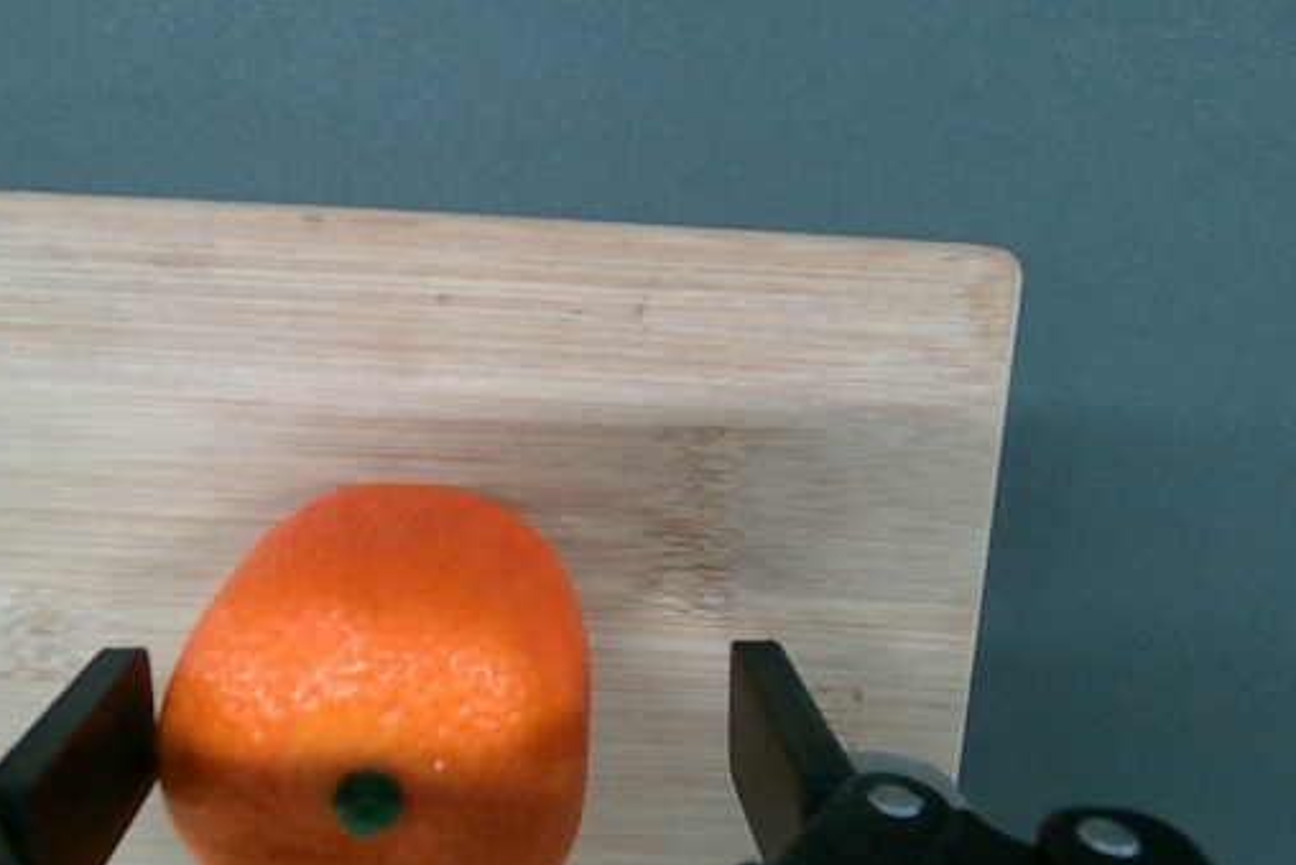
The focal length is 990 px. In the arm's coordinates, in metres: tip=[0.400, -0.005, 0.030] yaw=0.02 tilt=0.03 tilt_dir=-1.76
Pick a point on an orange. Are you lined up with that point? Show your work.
Orange: pixel (378, 708)
Where the gripper would land: (445, 708)
Error right in the image ~ -0.006 m
Error up in the image ~ 0.016 m
Image right, in the arm's axes = (cos(yaw), sin(yaw)) = (cos(0.02), sin(0.02)) = (1.000, 0.020)
Image up, in the arm's axes = (-sin(yaw), cos(yaw)) = (-0.020, 1.000)
Move = error right * image right + error up * image up = -0.006 * (1.000, 0.020) + 0.016 * (-0.020, 1.000) = (-0.006, 0.016) m
Goal = tip + move = (0.400, -0.005) + (-0.006, 0.016) = (0.394, 0.011) m
Distance to move = sqrt((-0.006)**2 + 0.016**2) = 0.017 m
Lined up (within 0.02 m)? 0.017 < 0.02, so yes
